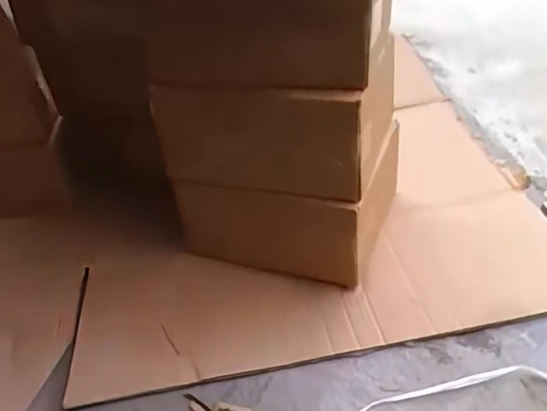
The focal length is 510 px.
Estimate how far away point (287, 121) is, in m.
0.633
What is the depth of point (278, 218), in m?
0.698
